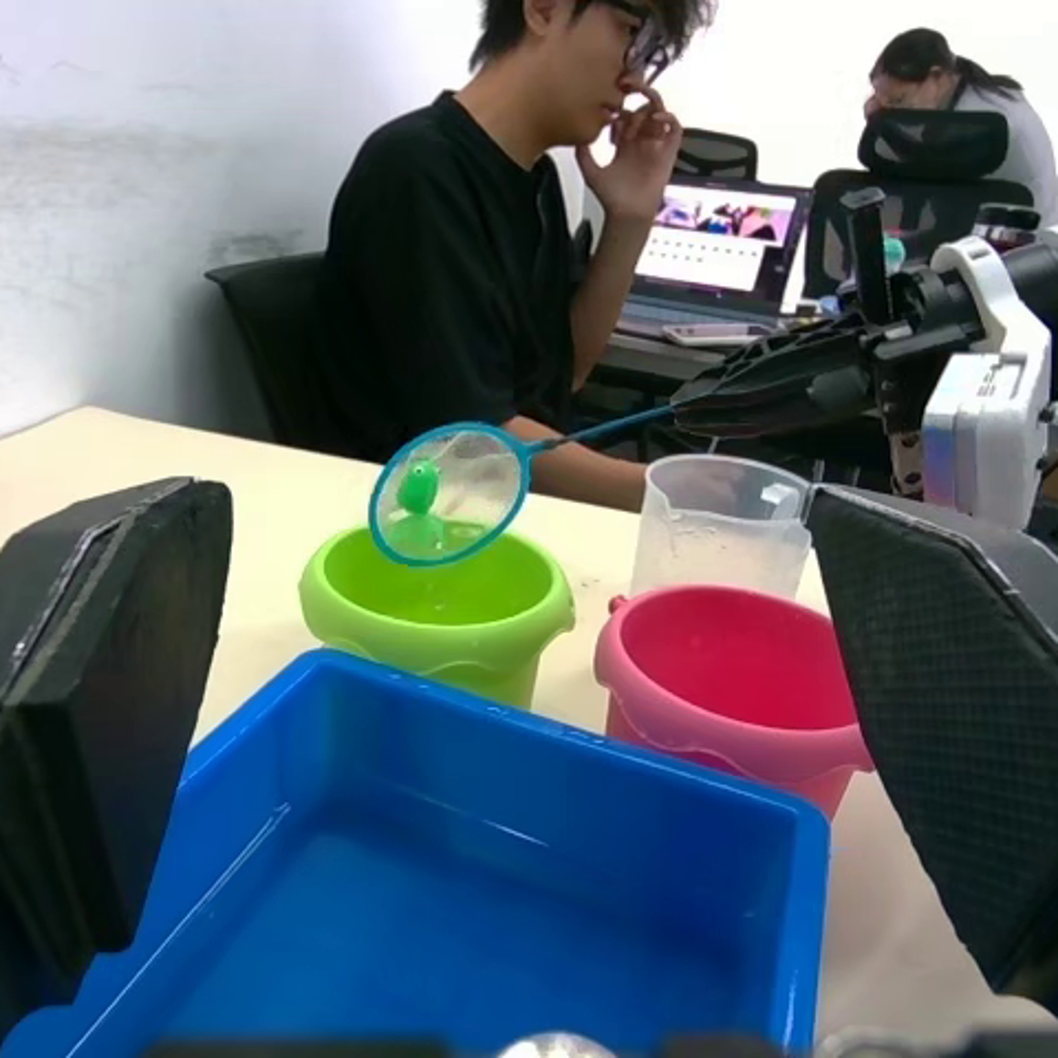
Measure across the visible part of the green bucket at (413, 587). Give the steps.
Actual size ≈ 10.8 cm
Edge pixels: (317, 555), (557, 635)
Size in pixels = √((557 - 317)² + (635 - 555)²) = 253 px
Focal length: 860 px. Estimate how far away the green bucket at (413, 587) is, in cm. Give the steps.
Distance = focal length · actual size / size in pixels = 860 · 10.8 / 253 = 36.7 cm
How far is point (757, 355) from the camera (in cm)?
33.2
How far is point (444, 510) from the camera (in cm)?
38.7
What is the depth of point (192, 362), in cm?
94.6
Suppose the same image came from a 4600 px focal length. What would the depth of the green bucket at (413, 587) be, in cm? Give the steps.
Distance = focal length · actual size / size in pixels = 4600 · 10.8 / 253 = 196.4 cm
